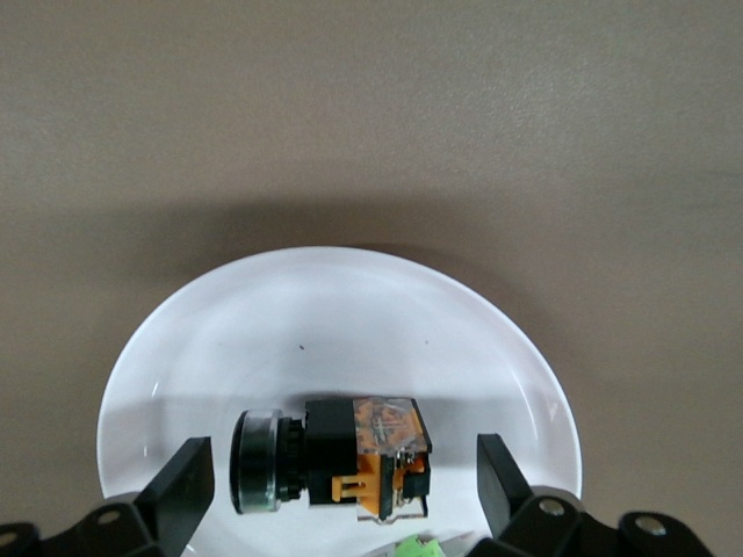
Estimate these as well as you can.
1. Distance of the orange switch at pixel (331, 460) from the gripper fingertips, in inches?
0.6 inches
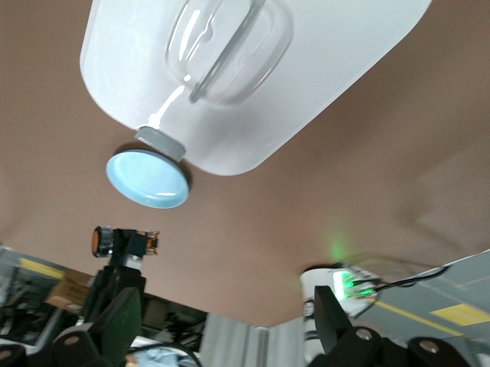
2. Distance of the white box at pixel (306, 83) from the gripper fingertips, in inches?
8.8 inches
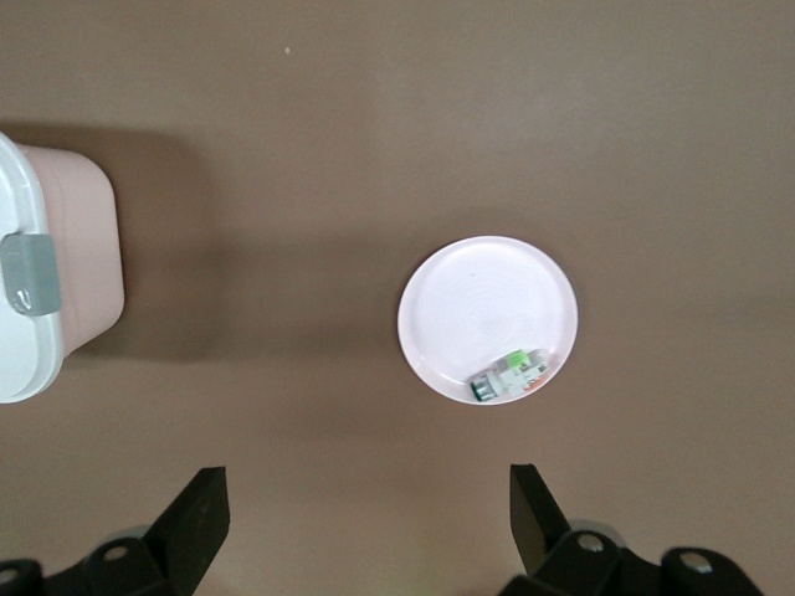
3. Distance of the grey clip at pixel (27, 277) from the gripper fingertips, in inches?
14.2 inches
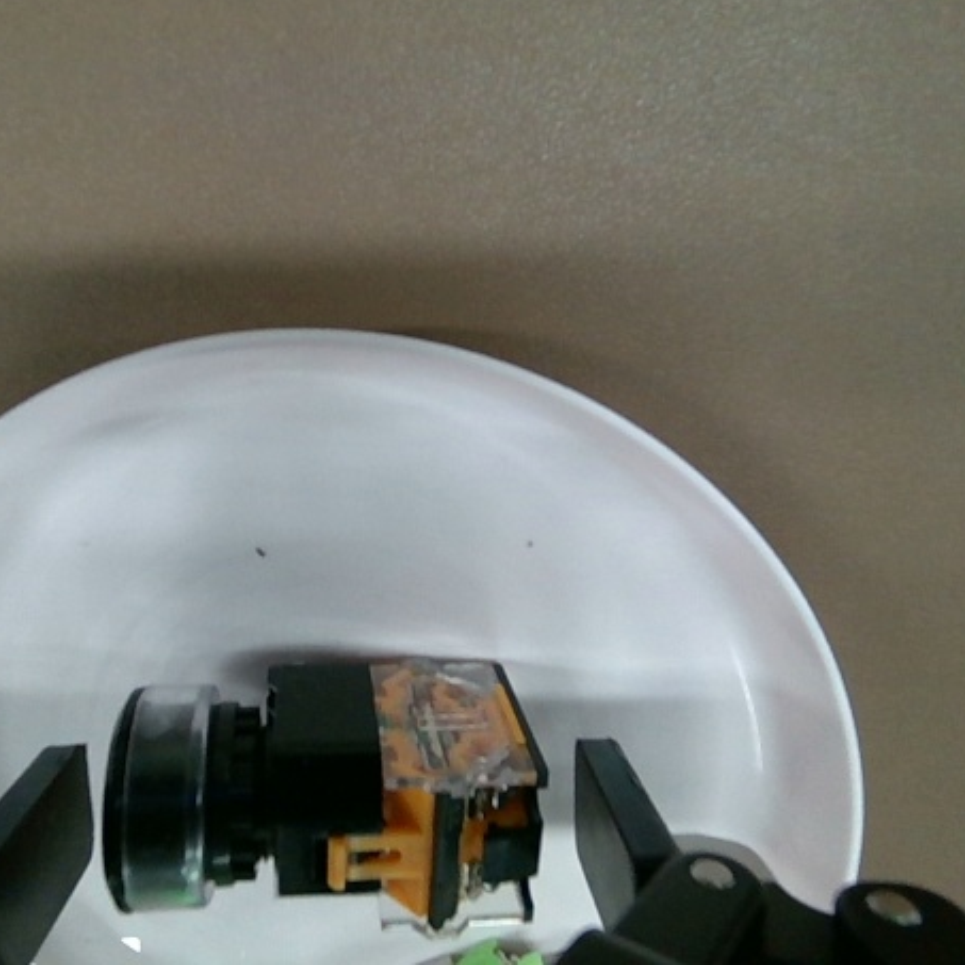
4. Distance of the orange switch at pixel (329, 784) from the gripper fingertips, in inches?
1.5 inches
